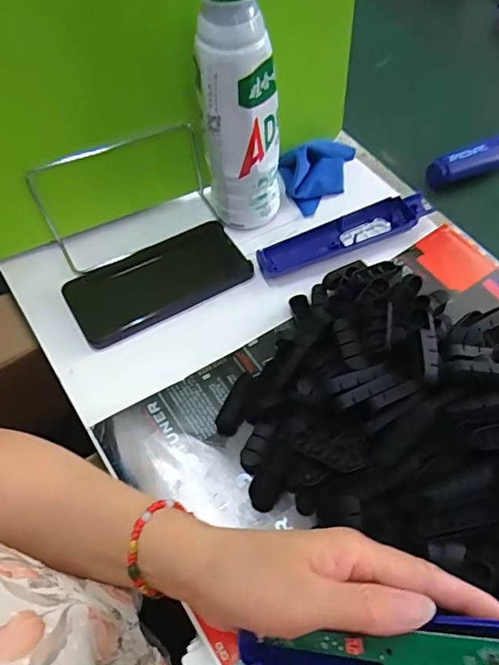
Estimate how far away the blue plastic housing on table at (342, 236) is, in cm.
44.8
